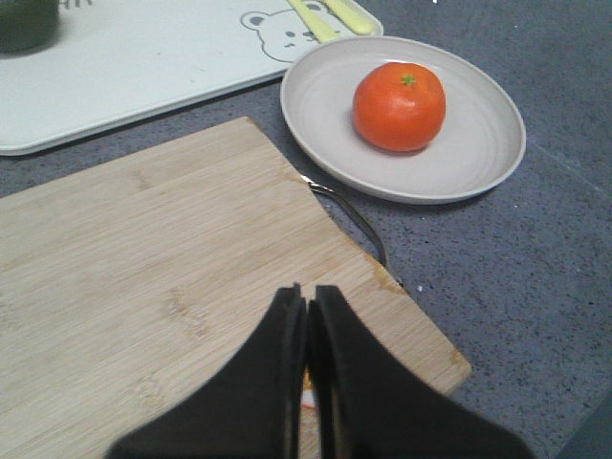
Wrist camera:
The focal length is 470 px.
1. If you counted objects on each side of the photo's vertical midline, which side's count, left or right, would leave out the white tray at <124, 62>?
Right
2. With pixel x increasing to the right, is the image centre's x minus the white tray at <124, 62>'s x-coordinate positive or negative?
Positive
